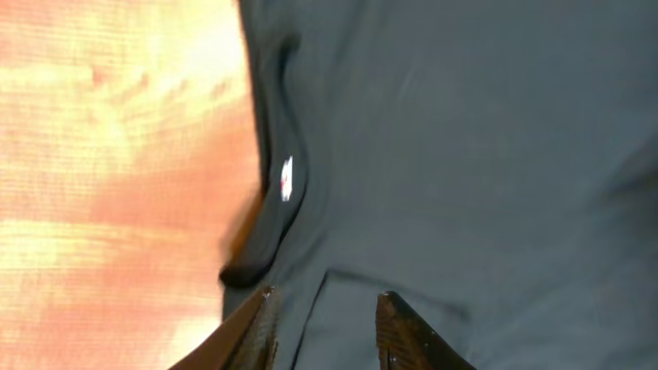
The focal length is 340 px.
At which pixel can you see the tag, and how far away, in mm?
[286, 177], 278 mm

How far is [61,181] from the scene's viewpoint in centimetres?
25.9

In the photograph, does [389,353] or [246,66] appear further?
[246,66]

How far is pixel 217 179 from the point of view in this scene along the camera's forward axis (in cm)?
27.4

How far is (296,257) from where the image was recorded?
0.290m

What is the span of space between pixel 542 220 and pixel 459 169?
0.334ft

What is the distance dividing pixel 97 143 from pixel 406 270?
0.279 meters

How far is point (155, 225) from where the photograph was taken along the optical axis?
27.3 cm

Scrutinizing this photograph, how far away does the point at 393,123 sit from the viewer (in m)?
0.284

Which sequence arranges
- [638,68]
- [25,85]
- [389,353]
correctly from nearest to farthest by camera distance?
[389,353] → [25,85] → [638,68]

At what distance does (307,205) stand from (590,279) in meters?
0.298

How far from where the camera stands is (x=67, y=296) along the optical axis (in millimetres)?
273

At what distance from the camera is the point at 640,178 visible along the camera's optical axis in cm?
32.4

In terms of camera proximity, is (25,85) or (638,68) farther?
(638,68)

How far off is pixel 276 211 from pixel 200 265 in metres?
0.080

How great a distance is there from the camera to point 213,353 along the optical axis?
0.058 meters

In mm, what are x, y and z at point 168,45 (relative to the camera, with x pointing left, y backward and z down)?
(125, -254, -107)

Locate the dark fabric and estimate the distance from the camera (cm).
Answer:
(464, 154), 29.7 cm

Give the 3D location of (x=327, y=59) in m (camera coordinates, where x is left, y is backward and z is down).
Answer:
(0.003, -0.269, -0.102)
